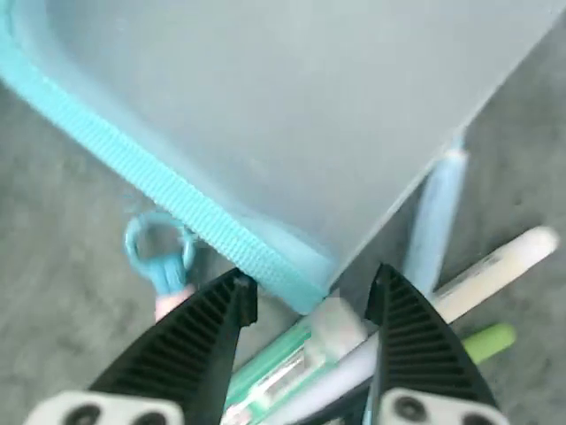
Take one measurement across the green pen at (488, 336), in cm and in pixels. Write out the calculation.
True size ≈ 1.0 cm
Opposite edges: (484, 328), (497, 352)
Apparent size = √((497 − 484)² + (352 − 328)²) = 27 px
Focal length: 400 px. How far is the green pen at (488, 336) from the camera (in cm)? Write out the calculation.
Distance = focal length × true size ÷ apparent size = 400 × 1.0 ÷ 27 = 14.8 cm
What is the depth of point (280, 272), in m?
0.124
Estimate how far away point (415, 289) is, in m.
0.118
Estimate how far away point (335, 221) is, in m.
0.150
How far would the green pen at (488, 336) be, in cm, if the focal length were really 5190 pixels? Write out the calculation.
Distance = focal length × true size ÷ apparent size = 5190 × 1.0 ÷ 27 = 192.2 cm
